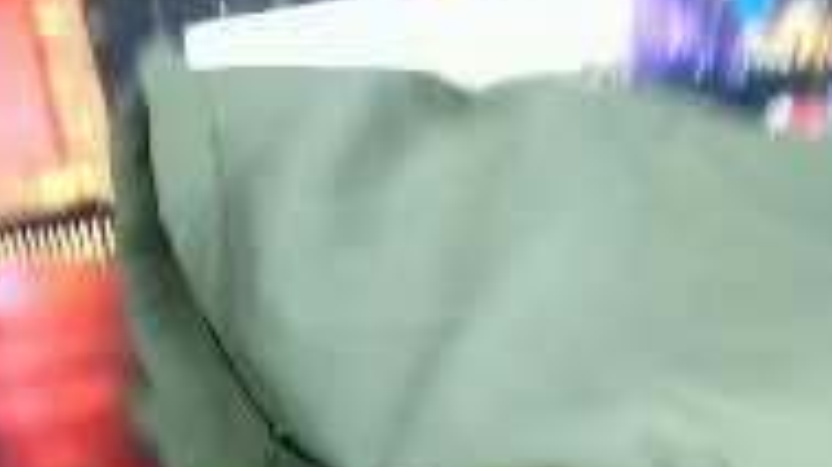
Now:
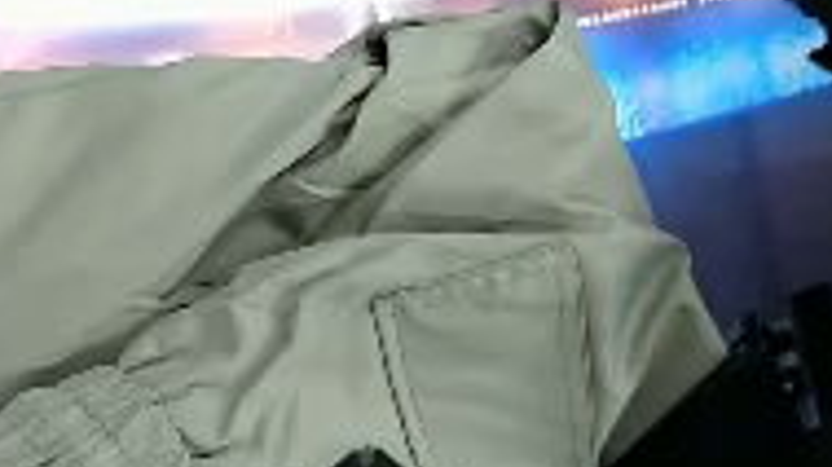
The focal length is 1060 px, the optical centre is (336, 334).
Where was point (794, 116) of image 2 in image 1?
out of view
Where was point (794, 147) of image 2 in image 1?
out of view
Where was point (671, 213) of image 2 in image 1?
out of view
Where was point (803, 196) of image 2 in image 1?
out of view
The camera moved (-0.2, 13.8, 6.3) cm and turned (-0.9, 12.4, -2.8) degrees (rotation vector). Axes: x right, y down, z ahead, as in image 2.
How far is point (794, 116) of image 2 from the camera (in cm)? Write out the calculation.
Same point in image 1: out of view, so can't triangulate
Depth ≈ 44.4 cm
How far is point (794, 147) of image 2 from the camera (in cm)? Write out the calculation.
Same point in image 1: out of view, so can't triangulate
Depth ≈ 44.4 cm
